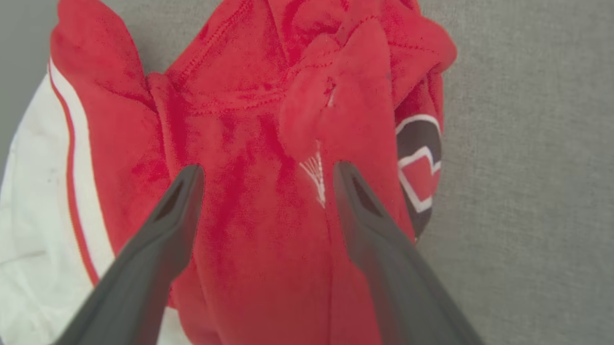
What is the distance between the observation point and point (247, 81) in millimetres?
202

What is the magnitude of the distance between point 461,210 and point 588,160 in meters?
0.07

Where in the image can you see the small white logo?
(313, 169)

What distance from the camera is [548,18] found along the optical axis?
207 mm

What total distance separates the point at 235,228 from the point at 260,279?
0.03 meters

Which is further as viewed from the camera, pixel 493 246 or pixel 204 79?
pixel 204 79

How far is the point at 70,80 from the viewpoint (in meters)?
0.17

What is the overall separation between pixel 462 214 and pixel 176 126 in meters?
0.16

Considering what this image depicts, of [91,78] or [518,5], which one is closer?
[91,78]

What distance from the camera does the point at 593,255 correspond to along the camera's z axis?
6.46 inches

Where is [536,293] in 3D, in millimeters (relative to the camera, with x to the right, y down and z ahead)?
(108, 57, 161)

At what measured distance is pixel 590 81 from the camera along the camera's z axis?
19.0 centimetres

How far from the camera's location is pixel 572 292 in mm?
161

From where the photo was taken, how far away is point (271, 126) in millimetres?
181

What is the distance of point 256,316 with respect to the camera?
5.34 inches

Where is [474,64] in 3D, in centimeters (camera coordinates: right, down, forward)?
(10.0, -6.5, 19.7)

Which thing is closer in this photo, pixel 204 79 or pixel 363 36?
pixel 363 36
